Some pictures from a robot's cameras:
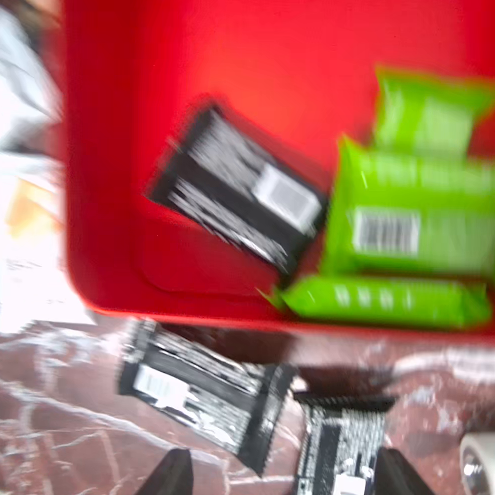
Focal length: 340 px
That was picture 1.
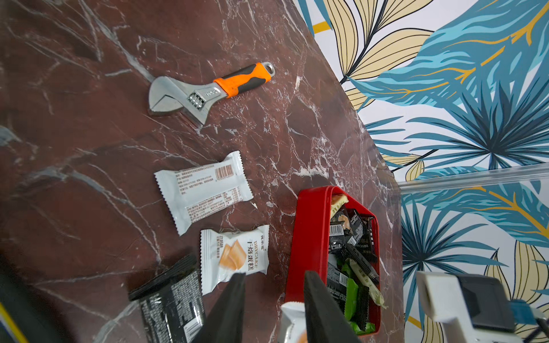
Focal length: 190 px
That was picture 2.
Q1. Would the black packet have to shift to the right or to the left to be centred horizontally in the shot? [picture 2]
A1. right

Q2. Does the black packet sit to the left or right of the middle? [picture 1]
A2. right

